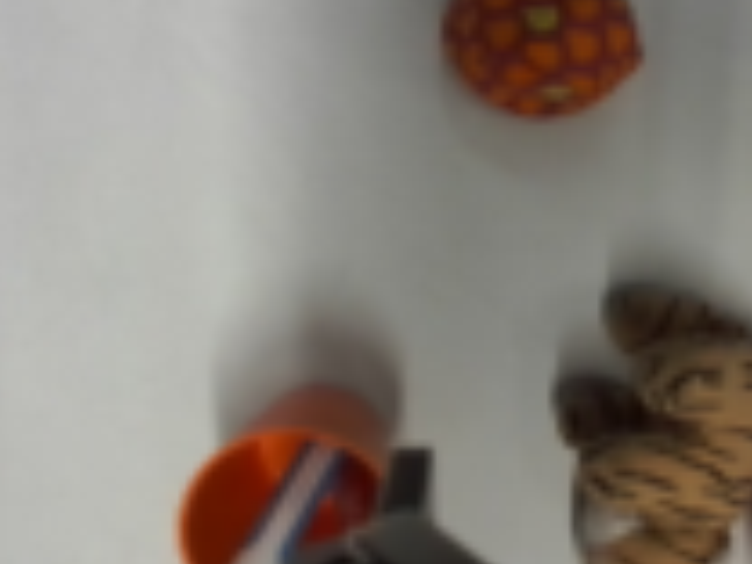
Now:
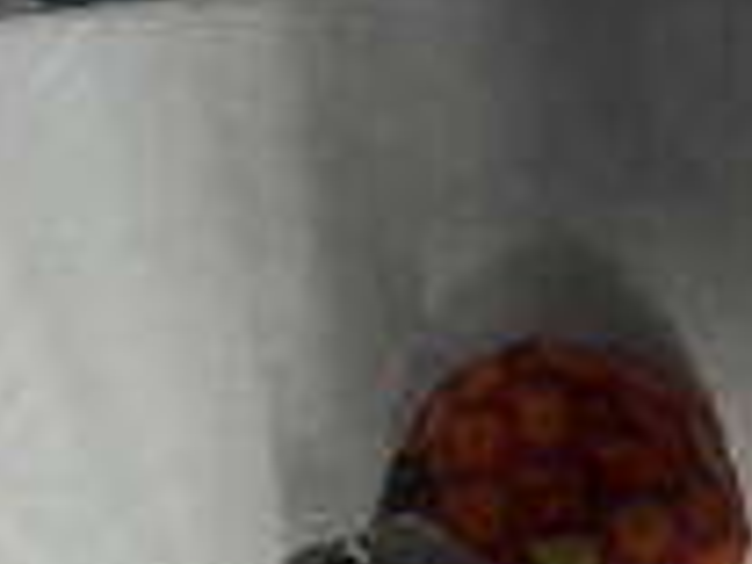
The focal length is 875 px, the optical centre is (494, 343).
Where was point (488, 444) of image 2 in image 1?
out of view
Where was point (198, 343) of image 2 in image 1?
out of view
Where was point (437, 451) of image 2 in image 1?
out of view
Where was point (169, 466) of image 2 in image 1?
[305, 13]
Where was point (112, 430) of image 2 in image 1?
out of view
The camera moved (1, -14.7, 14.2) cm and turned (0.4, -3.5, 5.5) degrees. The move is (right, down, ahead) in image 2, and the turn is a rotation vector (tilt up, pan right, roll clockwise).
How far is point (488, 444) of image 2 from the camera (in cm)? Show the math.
In image 1: out of view, so can't triangulate
Depth by eye ≈ 16.2 cm
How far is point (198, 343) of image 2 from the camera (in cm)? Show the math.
In image 1: out of view, so can't triangulate
Depth by eye ≈ 19.4 cm
